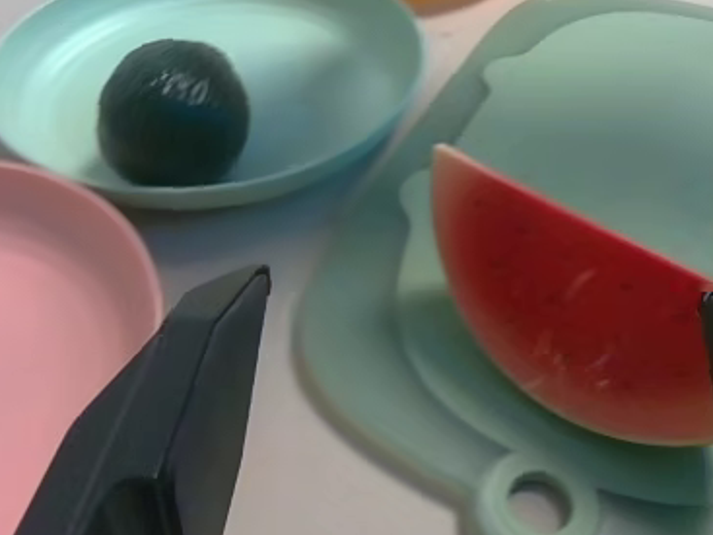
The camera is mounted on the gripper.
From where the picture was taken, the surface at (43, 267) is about 28.5 cm away.
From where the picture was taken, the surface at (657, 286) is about 18.9 cm away.
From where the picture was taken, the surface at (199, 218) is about 30.7 cm away.
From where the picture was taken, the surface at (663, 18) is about 39.9 cm away.
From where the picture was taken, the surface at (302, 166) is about 29.2 cm away.
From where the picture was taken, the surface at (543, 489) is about 21.7 cm away.
